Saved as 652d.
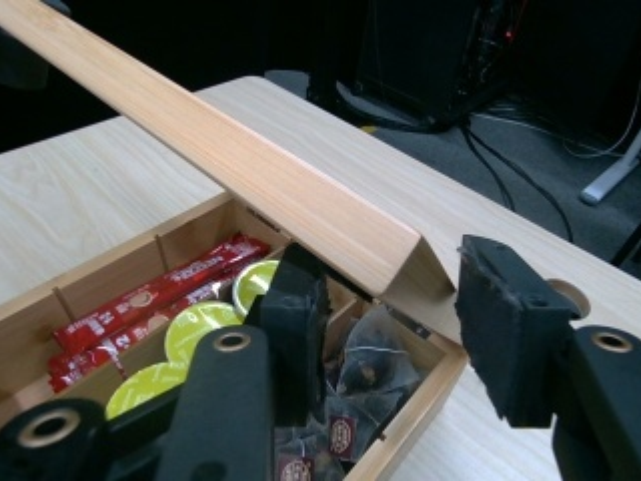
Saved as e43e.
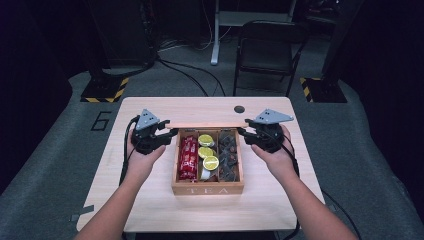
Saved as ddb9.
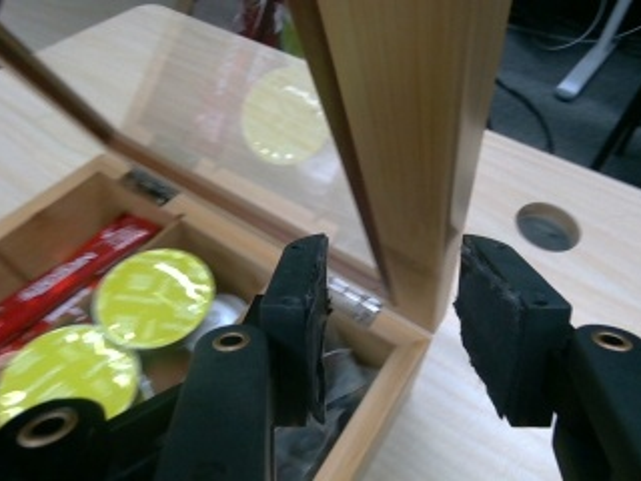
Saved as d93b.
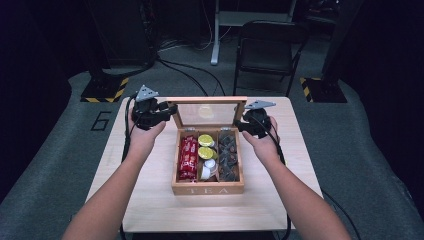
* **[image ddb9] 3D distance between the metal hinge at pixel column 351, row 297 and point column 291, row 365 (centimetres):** 15
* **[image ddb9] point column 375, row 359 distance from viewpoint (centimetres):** 21
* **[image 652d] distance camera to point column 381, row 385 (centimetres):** 26
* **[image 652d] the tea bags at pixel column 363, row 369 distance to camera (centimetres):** 26
